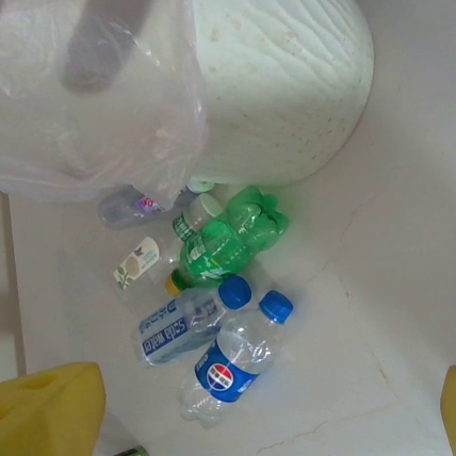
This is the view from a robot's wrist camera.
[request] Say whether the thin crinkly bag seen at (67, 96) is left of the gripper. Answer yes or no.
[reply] yes
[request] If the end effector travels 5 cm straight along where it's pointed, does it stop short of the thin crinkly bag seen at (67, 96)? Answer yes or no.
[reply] yes
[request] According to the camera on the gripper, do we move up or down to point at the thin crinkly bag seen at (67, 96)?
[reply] Up, in its own frame.
